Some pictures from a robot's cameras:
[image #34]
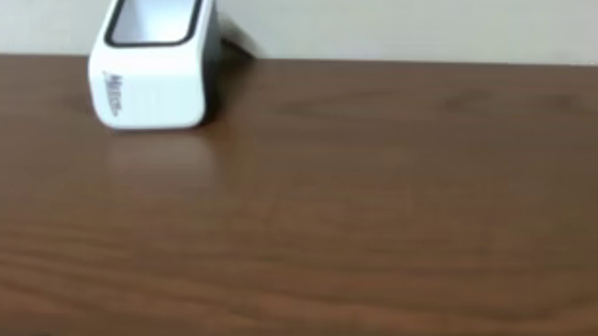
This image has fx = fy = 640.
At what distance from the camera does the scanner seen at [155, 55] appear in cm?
Roughly 49.3 centimetres.
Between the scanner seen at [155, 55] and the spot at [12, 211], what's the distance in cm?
roughly 14.8 centimetres
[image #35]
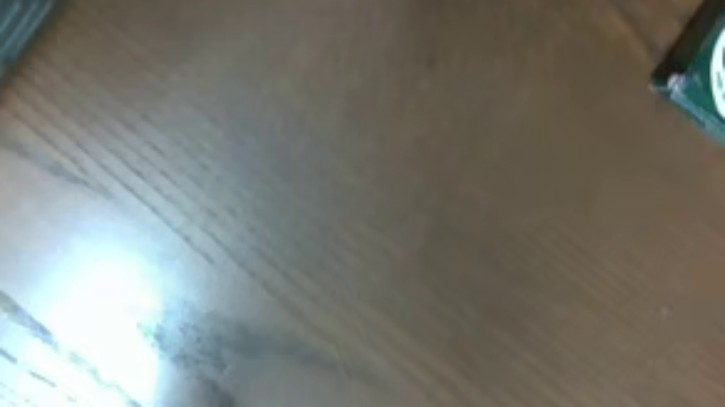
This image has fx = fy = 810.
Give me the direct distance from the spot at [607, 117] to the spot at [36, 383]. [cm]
Close to 27.7 centimetres.
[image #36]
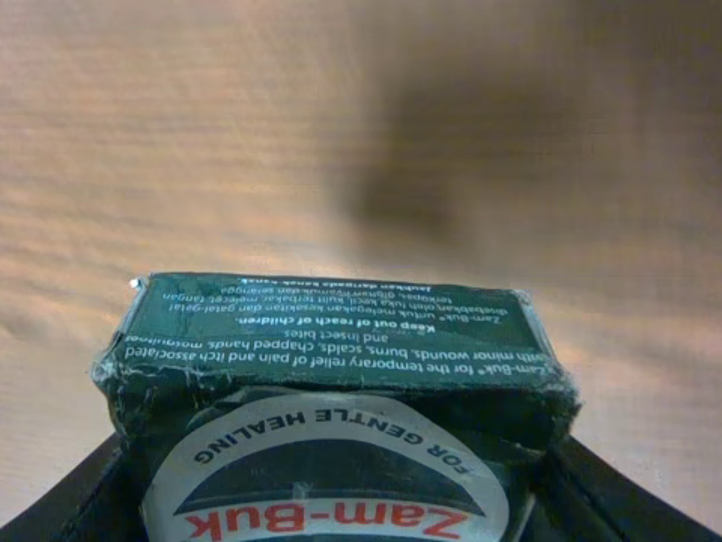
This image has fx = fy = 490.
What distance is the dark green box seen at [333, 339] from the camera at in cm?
I'd say 6.7 centimetres.
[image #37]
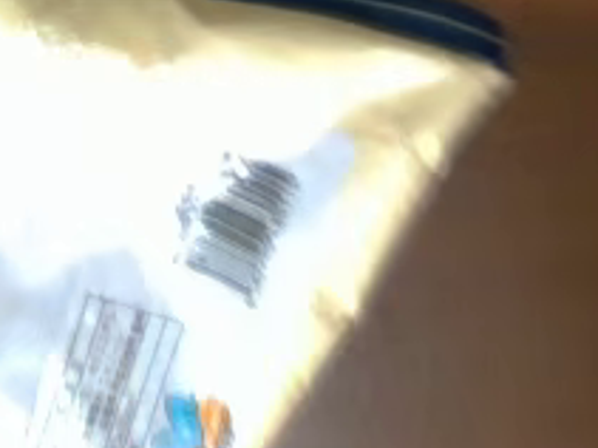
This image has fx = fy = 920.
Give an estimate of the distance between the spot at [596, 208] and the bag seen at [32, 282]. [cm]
Approximately 12.2 centimetres.
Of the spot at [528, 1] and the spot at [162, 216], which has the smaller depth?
Closer: the spot at [162, 216]
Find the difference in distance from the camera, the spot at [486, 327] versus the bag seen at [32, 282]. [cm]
Just about 4.9 centimetres.
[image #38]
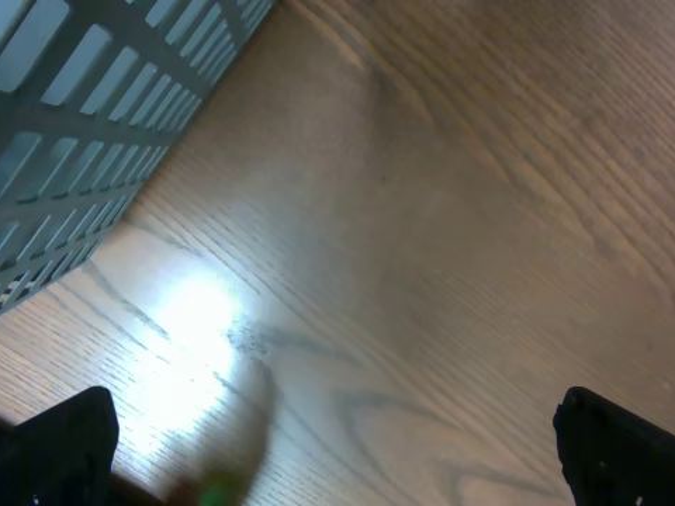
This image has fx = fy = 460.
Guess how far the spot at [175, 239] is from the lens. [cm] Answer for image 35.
Its depth is about 34.8 centimetres.
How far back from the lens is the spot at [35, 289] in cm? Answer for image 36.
About 21.2 centimetres.
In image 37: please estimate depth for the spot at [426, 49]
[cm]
Depth: 15.8 centimetres.
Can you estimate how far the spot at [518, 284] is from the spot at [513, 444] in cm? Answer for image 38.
Roughly 13.8 centimetres in a straight line.
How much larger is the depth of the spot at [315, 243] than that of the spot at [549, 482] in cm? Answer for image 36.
That's about 12.8 centimetres.
